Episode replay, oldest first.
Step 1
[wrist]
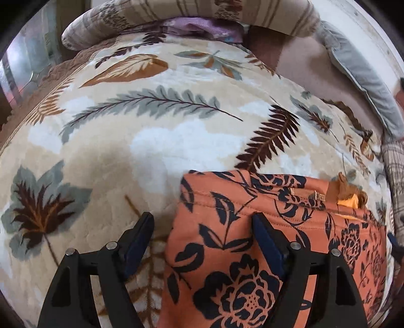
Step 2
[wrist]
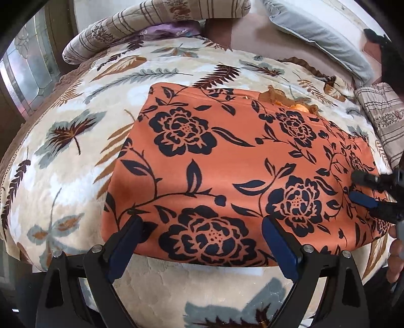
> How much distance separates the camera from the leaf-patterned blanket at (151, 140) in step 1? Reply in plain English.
Relative to the camera, the leaf-patterned blanket at (151, 140) in step 1 sits at a depth of 150 millimeters.
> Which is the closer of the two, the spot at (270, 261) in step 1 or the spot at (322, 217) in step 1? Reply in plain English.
Comparing the spot at (270, 261) in step 1 with the spot at (322, 217) in step 1, the nearer to the camera is the spot at (270, 261) in step 1.
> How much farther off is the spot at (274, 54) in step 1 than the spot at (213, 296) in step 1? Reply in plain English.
Subtracting the depth of the spot at (213, 296) in step 1 from that of the spot at (274, 54) in step 1 gives 233 millimeters.
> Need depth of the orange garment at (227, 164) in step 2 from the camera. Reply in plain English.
From the lens, the orange garment at (227, 164) in step 2 is about 149 millimeters away.
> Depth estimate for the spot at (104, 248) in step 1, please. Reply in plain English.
The spot at (104, 248) in step 1 is at a depth of 65 millimeters.
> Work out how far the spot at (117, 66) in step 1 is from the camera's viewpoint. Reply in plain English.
As far as I can tell, the spot at (117, 66) in step 1 is 215 millimeters from the camera.
